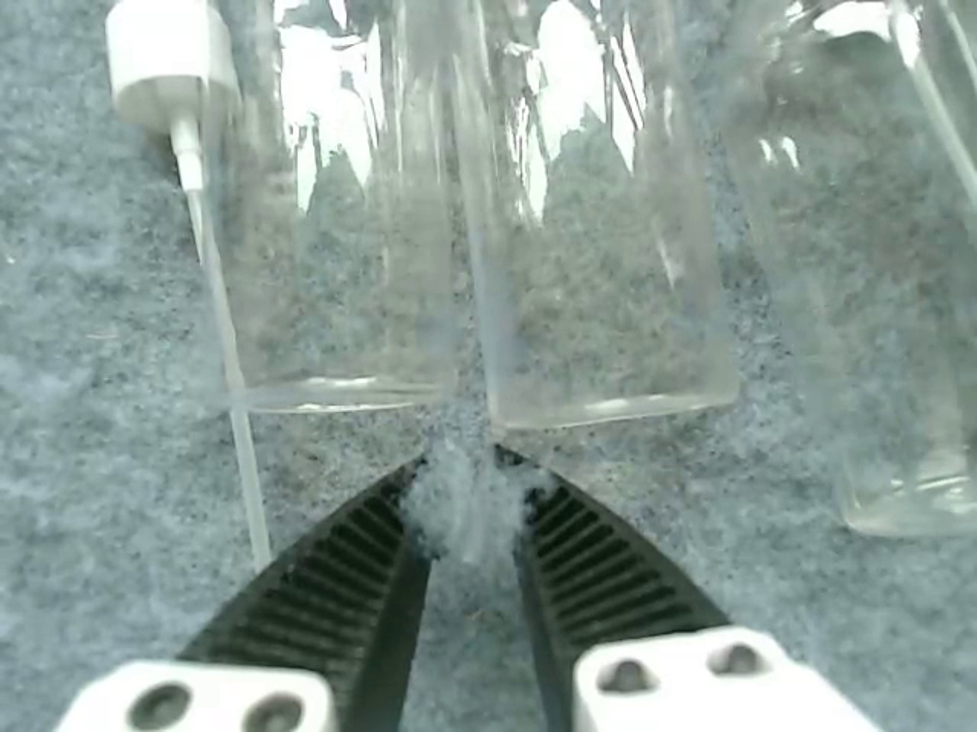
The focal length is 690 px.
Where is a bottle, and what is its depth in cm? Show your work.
Location: (602, 316)
Edges: (468, 218), (704, 189)
Size in pixels = sqrt((704 - 468)^2 + (218 - 189)^2) = 238 px
Physical size: about 4.9 cm
Distance from the camera = focal length * physical size / size in pixels = 690 * 4.9 / 238 = 14.2 cm
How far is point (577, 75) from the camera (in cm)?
14.4
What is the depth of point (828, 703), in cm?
7.1
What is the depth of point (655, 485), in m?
0.136
